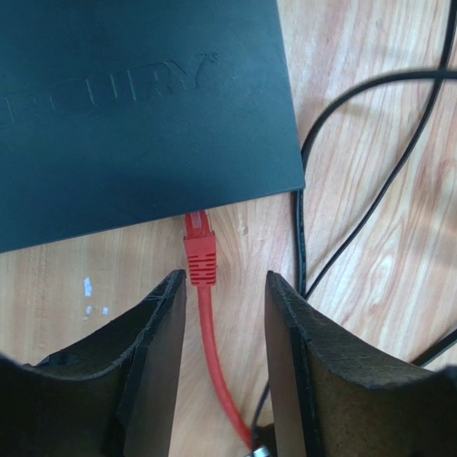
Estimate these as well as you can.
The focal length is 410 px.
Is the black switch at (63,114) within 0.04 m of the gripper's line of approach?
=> no
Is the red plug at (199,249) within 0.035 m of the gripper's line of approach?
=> yes
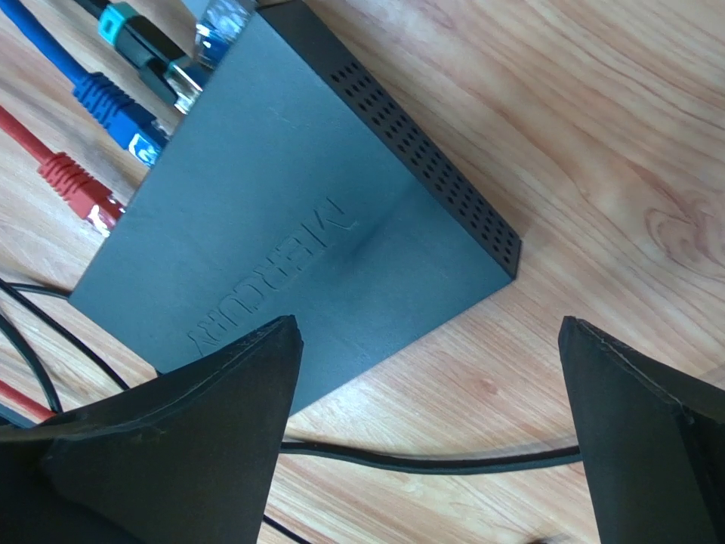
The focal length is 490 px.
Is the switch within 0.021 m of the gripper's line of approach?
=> no
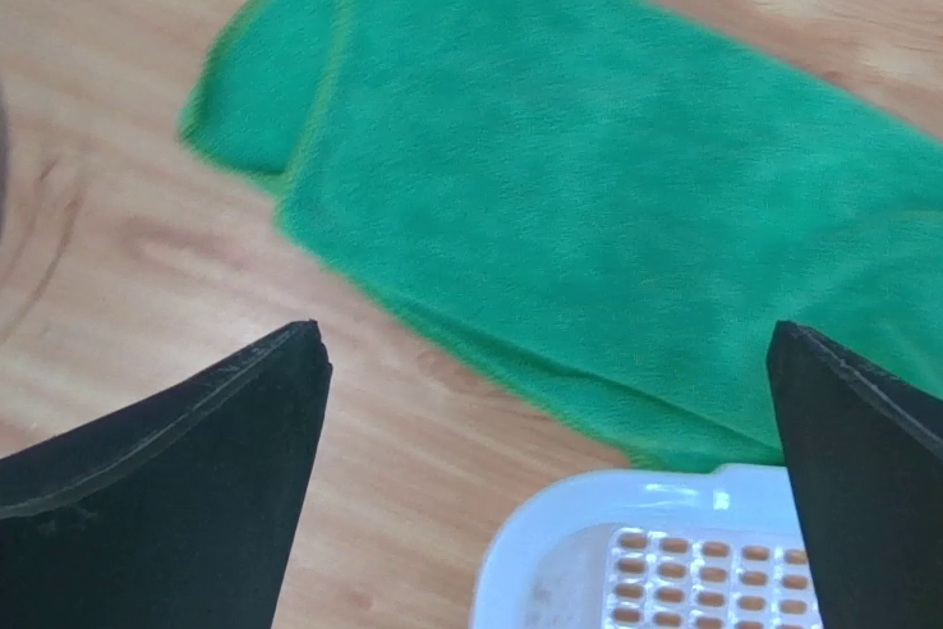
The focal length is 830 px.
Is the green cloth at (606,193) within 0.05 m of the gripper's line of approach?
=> no
